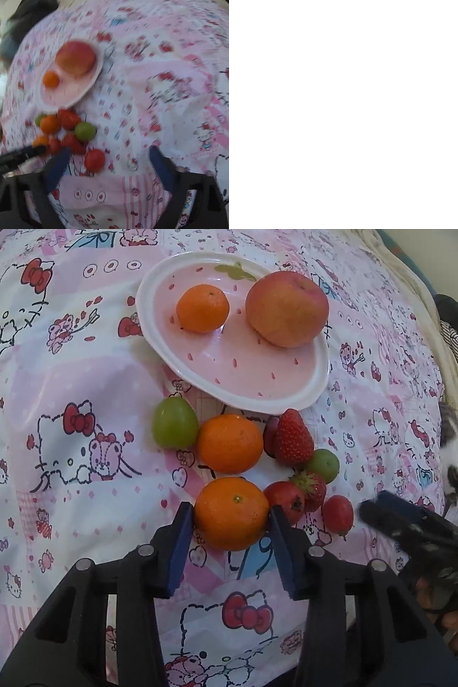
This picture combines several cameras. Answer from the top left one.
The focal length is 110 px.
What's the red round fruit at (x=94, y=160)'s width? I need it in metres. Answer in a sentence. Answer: In reality, the red round fruit at (x=94, y=160) is 0.029 metres wide.
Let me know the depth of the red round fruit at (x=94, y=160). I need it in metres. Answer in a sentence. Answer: The z-distance from the camera to the red round fruit at (x=94, y=160) is 0.141 metres.
